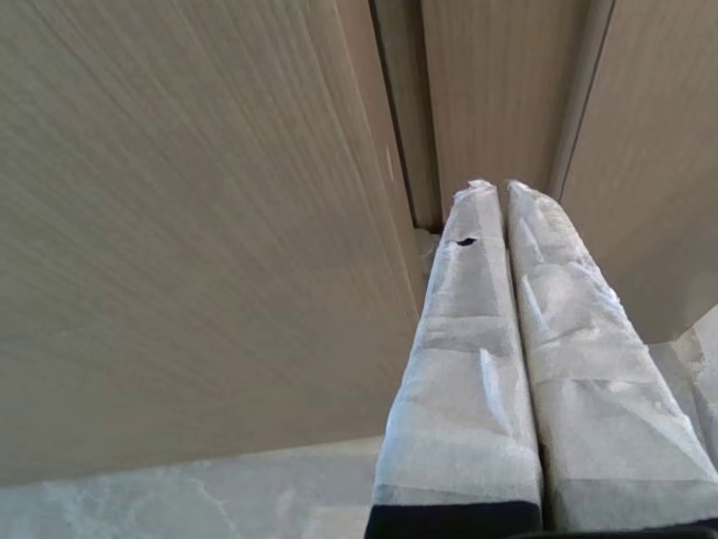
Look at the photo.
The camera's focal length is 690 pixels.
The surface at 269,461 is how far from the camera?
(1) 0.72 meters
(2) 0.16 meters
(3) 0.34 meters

1

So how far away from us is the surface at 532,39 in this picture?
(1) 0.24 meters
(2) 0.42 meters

1

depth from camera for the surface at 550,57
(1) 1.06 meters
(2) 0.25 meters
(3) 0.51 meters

2

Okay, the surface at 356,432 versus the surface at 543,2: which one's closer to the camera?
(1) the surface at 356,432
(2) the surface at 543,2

2

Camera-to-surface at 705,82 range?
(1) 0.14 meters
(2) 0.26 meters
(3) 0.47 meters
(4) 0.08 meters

2

